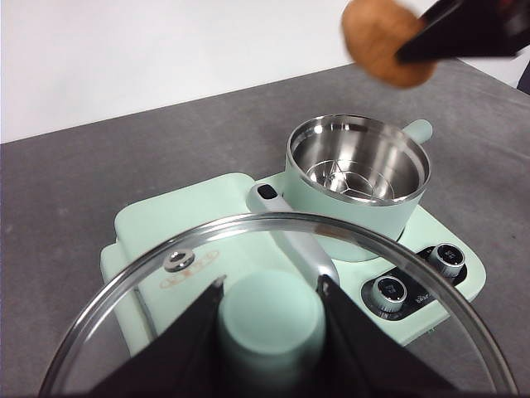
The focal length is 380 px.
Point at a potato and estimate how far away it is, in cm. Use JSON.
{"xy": [386, 41], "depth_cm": 23.5}
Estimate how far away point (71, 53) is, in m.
0.58
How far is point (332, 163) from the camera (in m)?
0.49
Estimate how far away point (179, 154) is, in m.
0.62
